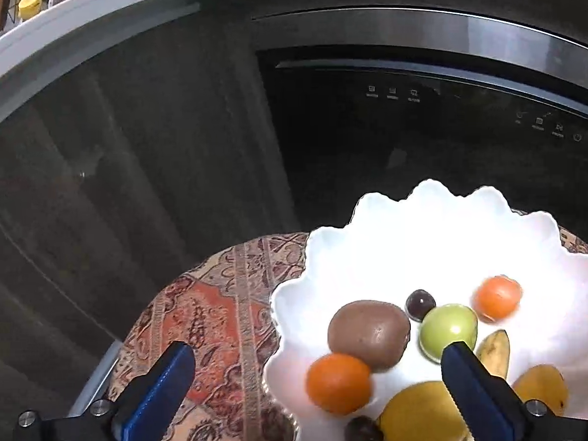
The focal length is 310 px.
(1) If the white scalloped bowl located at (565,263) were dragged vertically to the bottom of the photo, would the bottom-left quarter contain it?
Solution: no
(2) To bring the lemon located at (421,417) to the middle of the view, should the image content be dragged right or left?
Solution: left
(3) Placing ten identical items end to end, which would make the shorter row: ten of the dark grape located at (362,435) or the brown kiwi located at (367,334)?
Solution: the dark grape
